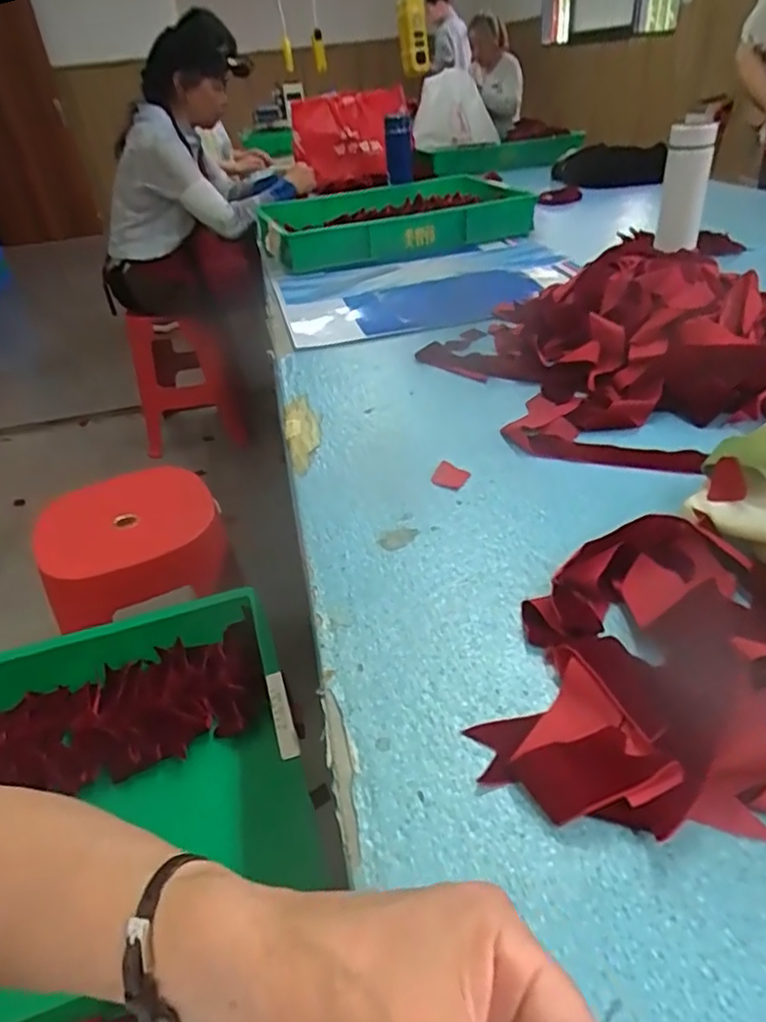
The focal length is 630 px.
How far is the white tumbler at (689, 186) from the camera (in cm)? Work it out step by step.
Opposite edges: (695, 123), (672, 252)
Actual size ≈ 19.6 cm
Size in the image = sqrt((695 - 672)^2 + (252 - 123)^2) = 131 px
Depth = focal length * actual size / size in the image = 630 * 19.6 / 131 = 94.3 cm
